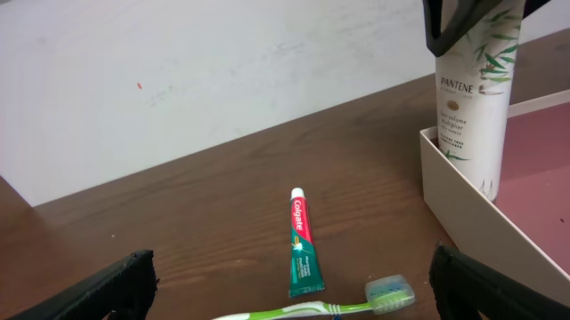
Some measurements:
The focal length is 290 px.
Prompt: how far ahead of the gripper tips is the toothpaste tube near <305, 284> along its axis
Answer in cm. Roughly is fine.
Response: 12 centimetres more.

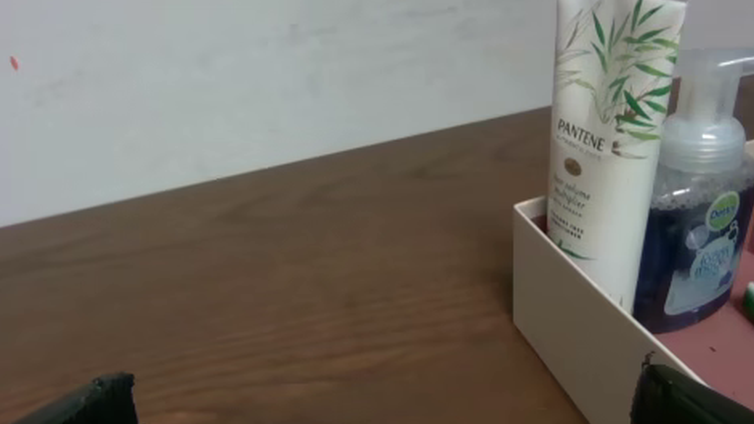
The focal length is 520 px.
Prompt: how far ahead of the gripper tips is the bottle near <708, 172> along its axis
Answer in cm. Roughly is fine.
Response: 18 centimetres more.

